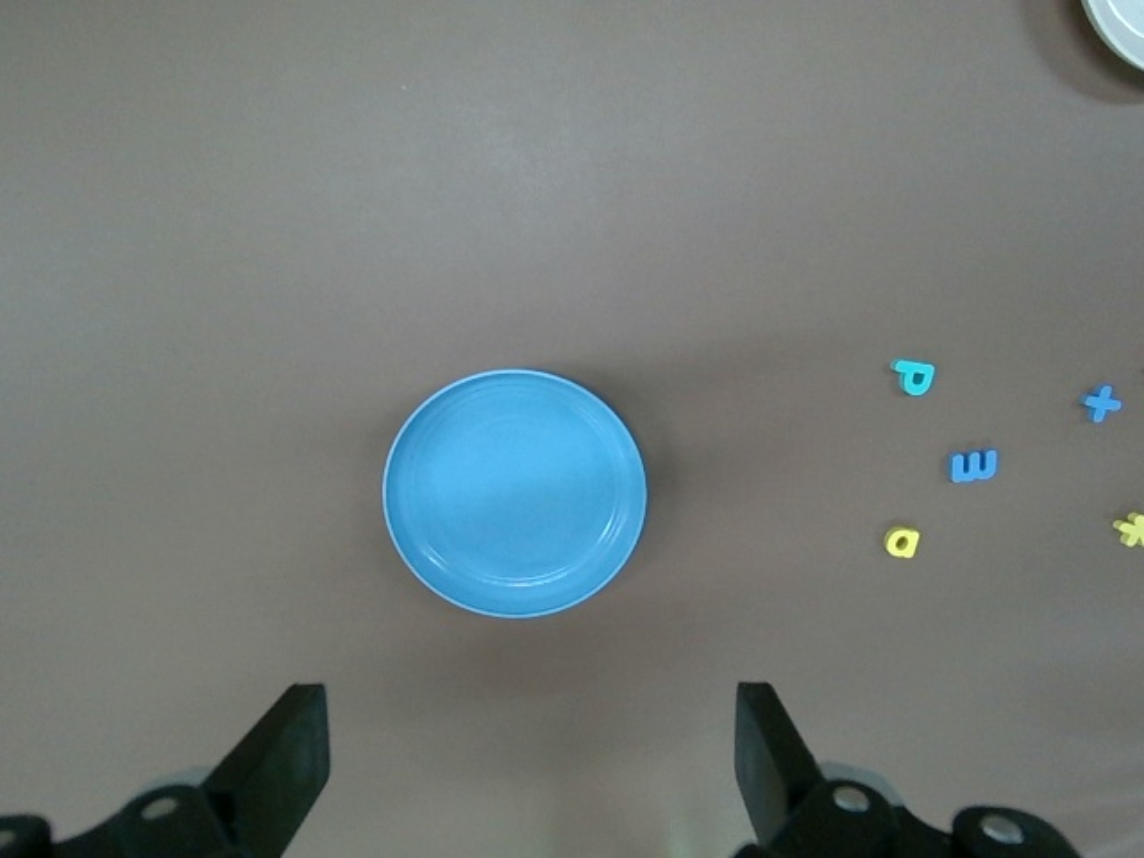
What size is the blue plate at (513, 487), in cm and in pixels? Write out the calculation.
Real span ≈ 19.7 cm
Edges: (383, 494), (646, 494)
Span in the image = 646 − 383 = 263 px
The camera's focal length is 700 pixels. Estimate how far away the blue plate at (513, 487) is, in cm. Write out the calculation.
Depth = focal length × real span ÷ span in the image = 700 × 19.7 ÷ 263 = 52.4 cm
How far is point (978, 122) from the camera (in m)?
0.489
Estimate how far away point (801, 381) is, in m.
0.532
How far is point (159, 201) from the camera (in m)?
0.479
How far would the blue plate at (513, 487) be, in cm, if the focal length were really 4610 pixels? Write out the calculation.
Depth = focal length × real span ÷ span in the image = 4610 × 19.7 ÷ 263 = 345.3 cm
